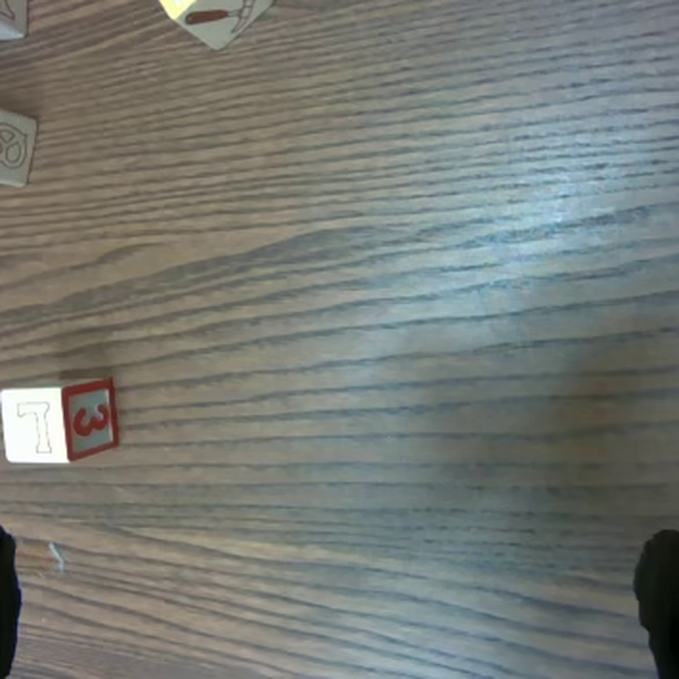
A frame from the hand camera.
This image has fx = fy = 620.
TCP to the cube @ x=62, y=419 along tool axis ... 127 millimetres.
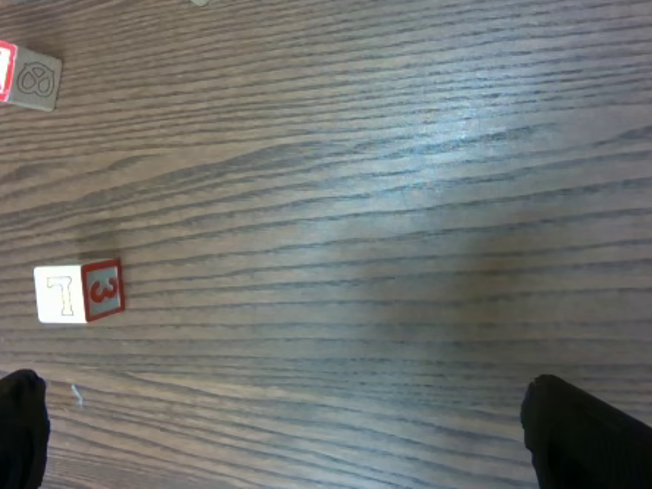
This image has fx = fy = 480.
TCP to the cube @ x=81, y=290 along tool axis ... 127 millimetres.
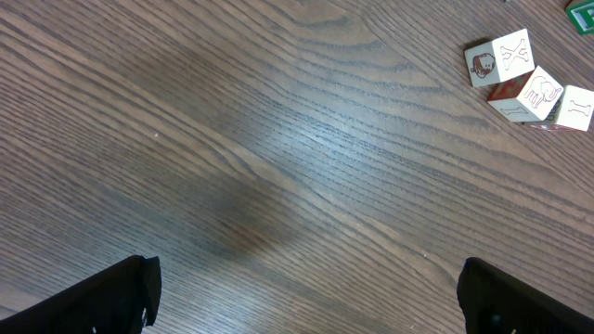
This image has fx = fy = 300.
TCP to the cube @ x=499, y=59 along tool axis ... 157 millimetres.
